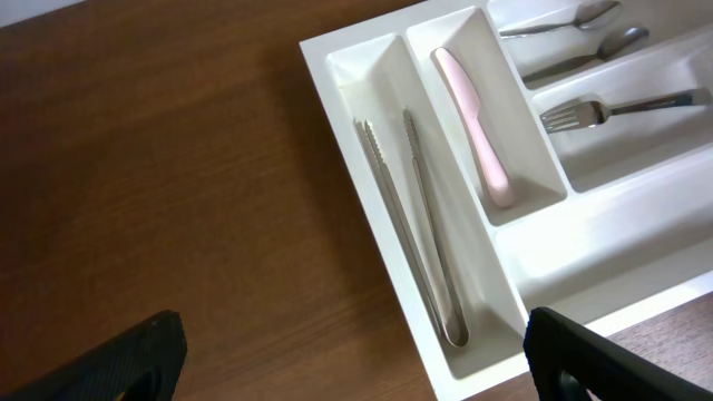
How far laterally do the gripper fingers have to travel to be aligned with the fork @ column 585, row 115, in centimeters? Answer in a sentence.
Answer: Lining my fingers up with the fork @ column 585, row 115 takes a sideways move of 23.1 cm to the right.
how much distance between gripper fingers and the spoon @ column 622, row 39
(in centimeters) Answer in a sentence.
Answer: The spoon @ column 622, row 39 is located 44.6 cm from the end effector's fingertips.
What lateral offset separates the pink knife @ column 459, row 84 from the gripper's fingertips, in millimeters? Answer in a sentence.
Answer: The lateral shift required before the jaws line up with the pink knife @ column 459, row 84 is 105 mm to the right.
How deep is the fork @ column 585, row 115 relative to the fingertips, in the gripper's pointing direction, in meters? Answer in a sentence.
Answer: The along-axis distance from the fingertips to the fork @ column 585, row 115 works out to 0.294 m.
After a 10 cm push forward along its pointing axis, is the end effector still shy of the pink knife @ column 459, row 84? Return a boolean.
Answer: true
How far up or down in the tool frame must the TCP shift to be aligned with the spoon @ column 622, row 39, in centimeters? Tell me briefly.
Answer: Move the gripper 5.9 cm up.
